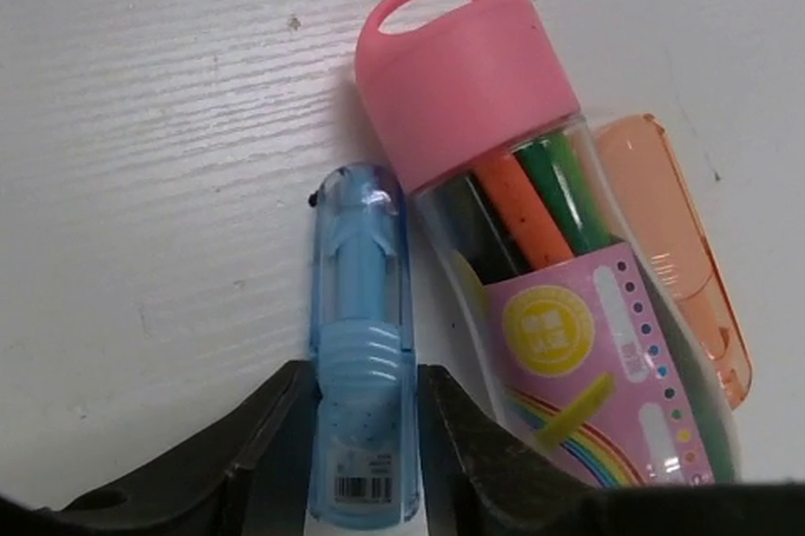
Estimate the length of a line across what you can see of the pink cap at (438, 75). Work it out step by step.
Real size ≈ 4.0 cm
Endpoints: (366, 109), (543, 27)
Apparent size = √((543 - 366)² + (109 - 27)²) = 195 px
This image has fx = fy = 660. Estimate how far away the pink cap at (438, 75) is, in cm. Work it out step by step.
Distance from the camera = focal length · real size / apparent size = 660 · 4.0 / 195 = 13.5 cm
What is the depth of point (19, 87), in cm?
14.4
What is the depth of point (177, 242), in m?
0.152
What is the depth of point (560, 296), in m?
0.130
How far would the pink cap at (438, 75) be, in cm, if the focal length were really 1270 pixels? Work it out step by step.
Distance from the camera = focal length · real size / apparent size = 1270 · 4.0 / 195 = 26.1 cm
